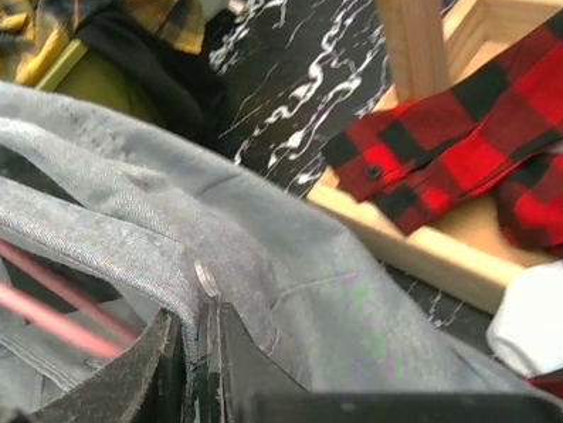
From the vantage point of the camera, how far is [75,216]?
0.143 metres

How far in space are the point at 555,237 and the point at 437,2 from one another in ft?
0.555

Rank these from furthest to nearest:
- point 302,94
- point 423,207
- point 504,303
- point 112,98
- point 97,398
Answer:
1. point 302,94
2. point 112,98
3. point 423,207
4. point 504,303
5. point 97,398

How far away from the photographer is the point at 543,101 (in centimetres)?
39.1

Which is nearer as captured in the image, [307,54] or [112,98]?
[112,98]

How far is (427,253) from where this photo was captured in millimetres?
362

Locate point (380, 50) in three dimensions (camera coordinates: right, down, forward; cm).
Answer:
(9.3, -15.3, 55.4)

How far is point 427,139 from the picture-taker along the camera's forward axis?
40.4 cm

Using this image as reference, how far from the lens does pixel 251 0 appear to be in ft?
2.231

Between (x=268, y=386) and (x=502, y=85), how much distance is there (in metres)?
0.362

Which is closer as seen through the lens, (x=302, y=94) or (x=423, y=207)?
(x=423, y=207)

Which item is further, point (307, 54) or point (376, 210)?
point (307, 54)

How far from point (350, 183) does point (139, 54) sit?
20.3 centimetres

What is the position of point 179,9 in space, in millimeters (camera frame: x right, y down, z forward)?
(-91, -178, 499)

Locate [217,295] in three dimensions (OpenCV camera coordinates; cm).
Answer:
(-1.6, 2.1, 13.9)

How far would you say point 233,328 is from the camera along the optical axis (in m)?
0.120

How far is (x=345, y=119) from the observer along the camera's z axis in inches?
20.43

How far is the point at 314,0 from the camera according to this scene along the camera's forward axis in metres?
0.637

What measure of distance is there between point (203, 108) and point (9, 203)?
0.408 m

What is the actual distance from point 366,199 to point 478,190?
0.072 m

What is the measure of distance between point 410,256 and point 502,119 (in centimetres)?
11.1

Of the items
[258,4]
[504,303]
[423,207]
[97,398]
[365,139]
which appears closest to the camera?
[97,398]

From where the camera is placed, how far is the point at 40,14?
0.422 meters
